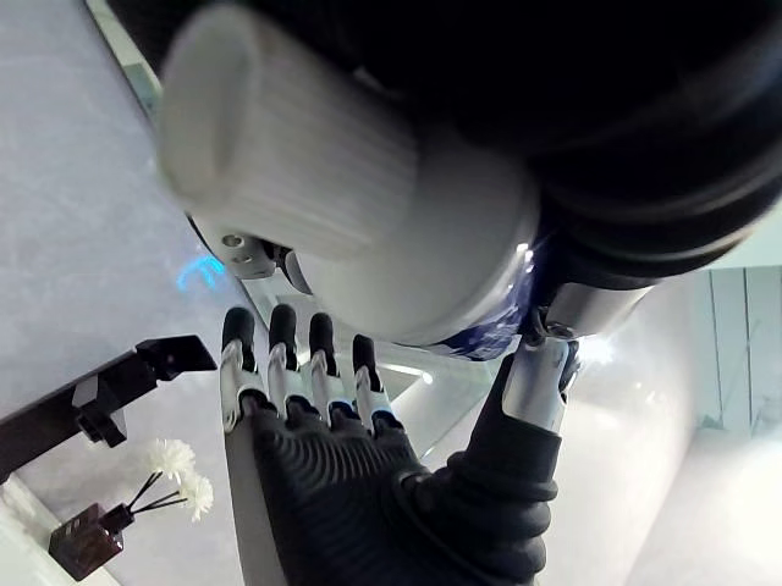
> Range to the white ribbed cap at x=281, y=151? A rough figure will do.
about 5 centimetres
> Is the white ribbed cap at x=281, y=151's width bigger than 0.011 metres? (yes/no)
yes
